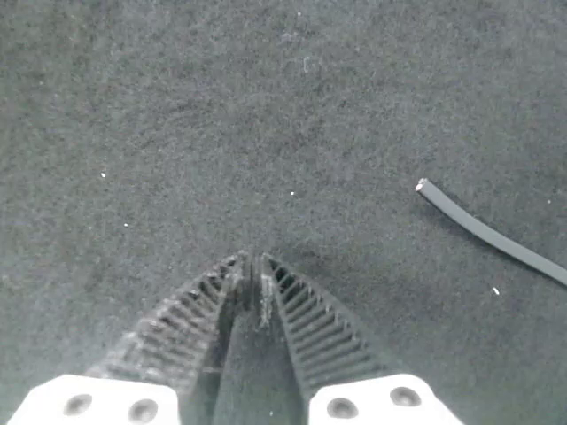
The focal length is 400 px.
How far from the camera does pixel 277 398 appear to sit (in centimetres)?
13.5

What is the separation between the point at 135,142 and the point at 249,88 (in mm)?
44

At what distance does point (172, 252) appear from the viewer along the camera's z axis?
0.453ft

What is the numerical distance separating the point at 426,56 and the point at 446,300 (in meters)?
0.087

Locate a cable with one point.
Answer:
[482,230]

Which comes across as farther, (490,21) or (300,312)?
(490,21)

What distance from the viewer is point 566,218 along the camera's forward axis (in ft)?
0.466

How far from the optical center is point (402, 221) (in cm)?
14.1

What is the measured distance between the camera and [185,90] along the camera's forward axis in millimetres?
143

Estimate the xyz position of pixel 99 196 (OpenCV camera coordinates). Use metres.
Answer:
(-0.062, -0.004, 0.139)

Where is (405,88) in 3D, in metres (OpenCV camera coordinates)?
(0.046, -0.043, 0.145)

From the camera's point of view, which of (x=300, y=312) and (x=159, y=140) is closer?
(x=300, y=312)

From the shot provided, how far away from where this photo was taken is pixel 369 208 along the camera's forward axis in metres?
0.141

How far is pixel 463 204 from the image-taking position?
0.466ft

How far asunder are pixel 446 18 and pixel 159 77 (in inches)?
4.19

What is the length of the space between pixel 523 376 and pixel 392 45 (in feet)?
0.407

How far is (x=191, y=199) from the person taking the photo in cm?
14.0
